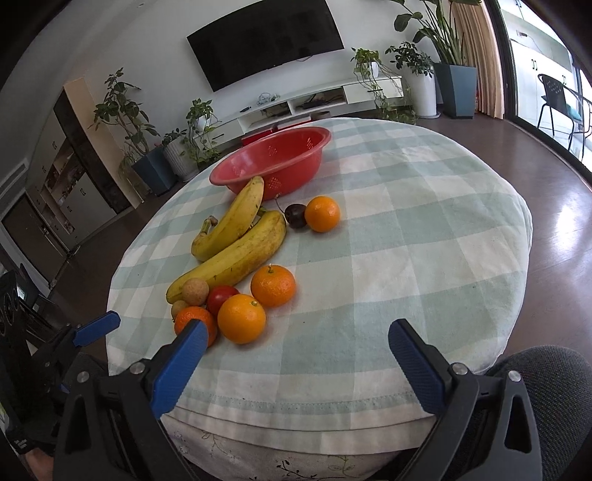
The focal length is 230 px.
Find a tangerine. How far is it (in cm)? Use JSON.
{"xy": [321, 214], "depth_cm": 22.1}
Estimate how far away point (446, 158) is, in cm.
26.3
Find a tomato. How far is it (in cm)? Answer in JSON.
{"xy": [221, 294], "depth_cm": 19.0}
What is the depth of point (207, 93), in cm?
174.2
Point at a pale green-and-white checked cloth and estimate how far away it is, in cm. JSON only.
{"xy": [430, 242], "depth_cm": 18.2}
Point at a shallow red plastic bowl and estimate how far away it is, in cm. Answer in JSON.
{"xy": [282, 149], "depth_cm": 38.6}
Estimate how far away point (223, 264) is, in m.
0.210
